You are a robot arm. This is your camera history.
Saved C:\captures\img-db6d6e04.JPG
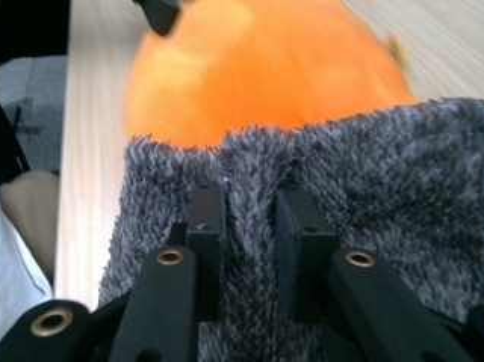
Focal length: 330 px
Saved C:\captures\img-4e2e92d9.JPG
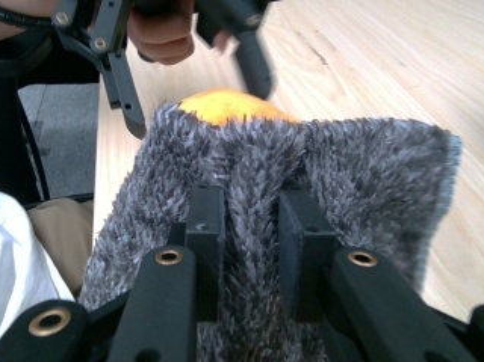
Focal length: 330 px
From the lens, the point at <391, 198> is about 10.4 centimeters away.
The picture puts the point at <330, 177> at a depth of 10.1 centimeters.
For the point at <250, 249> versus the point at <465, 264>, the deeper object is the point at <465, 264>.
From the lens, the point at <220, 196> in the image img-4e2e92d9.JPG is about 8.9 centimeters away.
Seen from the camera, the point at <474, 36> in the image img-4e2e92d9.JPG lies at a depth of 43.2 centimeters.
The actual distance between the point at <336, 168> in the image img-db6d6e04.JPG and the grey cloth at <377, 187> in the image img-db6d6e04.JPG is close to 1.3 centimeters.
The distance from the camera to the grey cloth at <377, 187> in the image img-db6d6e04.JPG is 9.9 centimeters.
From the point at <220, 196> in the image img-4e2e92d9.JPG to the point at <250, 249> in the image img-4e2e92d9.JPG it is 1.6 centimeters.
